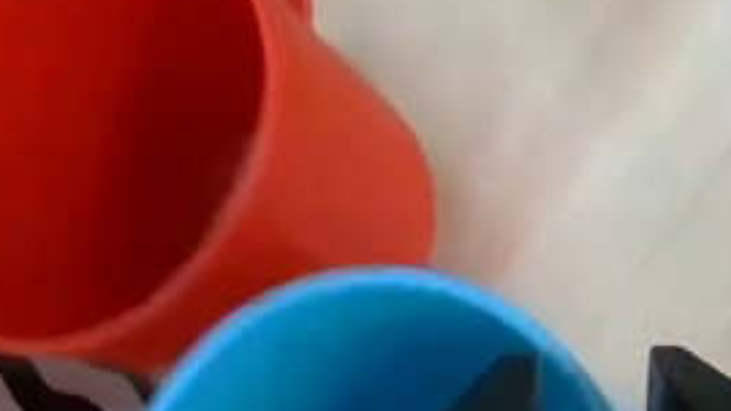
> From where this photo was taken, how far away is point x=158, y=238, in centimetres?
22.0 centimetres
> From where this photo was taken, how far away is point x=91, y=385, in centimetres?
22.9 centimetres
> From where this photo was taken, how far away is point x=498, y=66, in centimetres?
24.1 centimetres
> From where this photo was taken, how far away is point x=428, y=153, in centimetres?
24.3 centimetres
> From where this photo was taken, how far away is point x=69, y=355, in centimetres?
16.3 centimetres
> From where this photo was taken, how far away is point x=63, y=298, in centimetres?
19.4 centimetres
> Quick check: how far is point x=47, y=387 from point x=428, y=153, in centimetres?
10.9 centimetres
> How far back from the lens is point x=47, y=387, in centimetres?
21.7 centimetres
